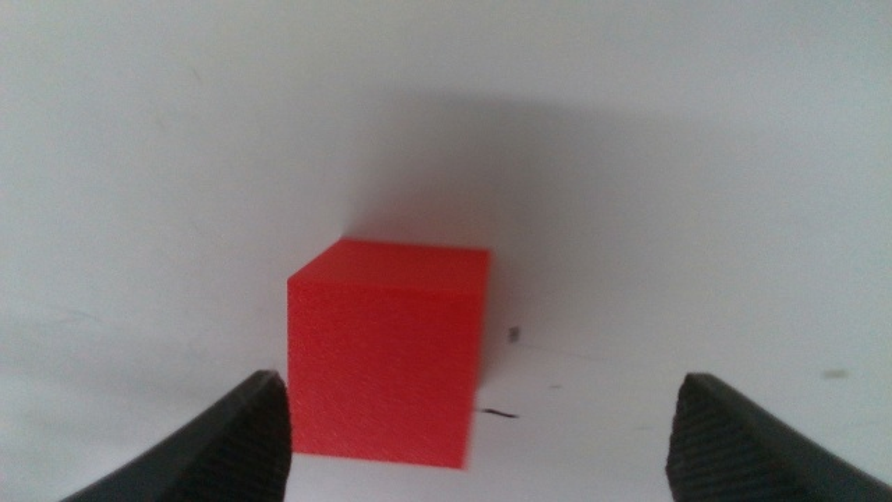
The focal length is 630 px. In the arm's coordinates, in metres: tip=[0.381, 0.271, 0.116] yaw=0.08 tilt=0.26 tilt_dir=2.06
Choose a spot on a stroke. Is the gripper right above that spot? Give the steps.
Stroke: at (498, 413)
Where the gripper would land: (492, 328)
Offset right in the picture ~ 0.002 m
Offset up in the picture ~ -0.029 m
Picture right, in the arm's axes = (cos(yaw), sin(yaw)) = (cos(0.08), sin(0.08)) = (0.997, 0.080)
Picture up, in the arm's axes = (-sin(yaw), cos(yaw)) = (-0.080, 0.997)
Move = offset right * picture right + offset up * picture up = 0.002 * (0.997, 0.080) + (-0.029) * (-0.080, 0.997) = (0.004, -0.029) m
Target = tip + move = (0.381, 0.271) + (0.004, -0.029) = (0.385, 0.242) m
Length of the move = sqrt(0.004**2 + (-0.029)**2) = 0.029 m
Lined up (within 0.02 m)? 0.029 >= 0.02, so no
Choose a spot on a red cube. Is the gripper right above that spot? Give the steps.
Red cube: at (388, 347)
Where the gripper would land: (492, 328)
Offset right in the picture ~ -0.024 m
Offset up in the picture ~ 0.006 m, ignoring height (the point only appears below the landing spot because of the viewpoint)
Picture right, in the arm's axes = (cos(yaw), sin(yaw)) = (cos(0.08), sin(0.08)) = (0.997, 0.080)
Picture up, in the arm's axes = (-sin(yaw), cos(yaw)) = (-0.080, 0.997)
Move = offset right * picture right + offset up * picture up = -0.024 * (0.997, 0.080) + 0.006 * (-0.080, 0.997) = (-0.024, 0.004) m
Target = tip + move = (0.381, 0.271) + (-0.024, 0.004) = (0.357, 0.275) m
Length of the move = sqrt((-0.024)**2 + 0.004**2) = 0.024 m
Lined up (within 0.02 m)? 0.024 >= 0.02, so no
